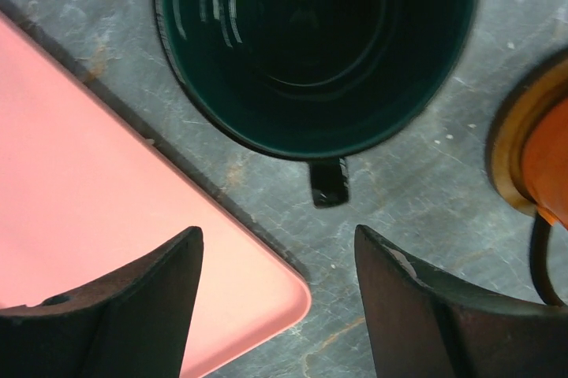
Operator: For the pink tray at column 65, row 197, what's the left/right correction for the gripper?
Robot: 14.6cm left.
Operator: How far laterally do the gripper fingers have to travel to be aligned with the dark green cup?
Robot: 1.8cm right.
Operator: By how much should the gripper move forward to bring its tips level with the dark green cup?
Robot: Approximately 8.3cm.
